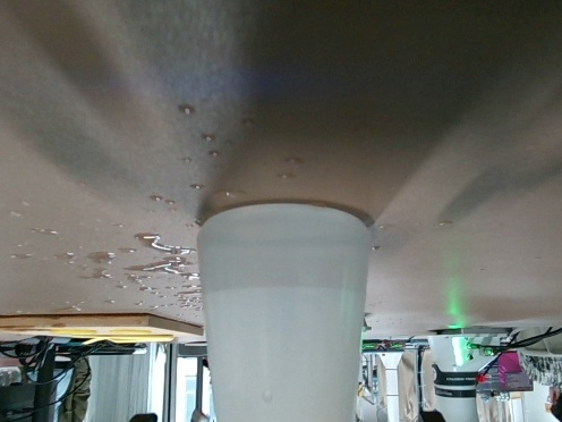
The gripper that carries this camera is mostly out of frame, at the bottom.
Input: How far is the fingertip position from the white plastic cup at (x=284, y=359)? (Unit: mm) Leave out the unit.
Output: 29
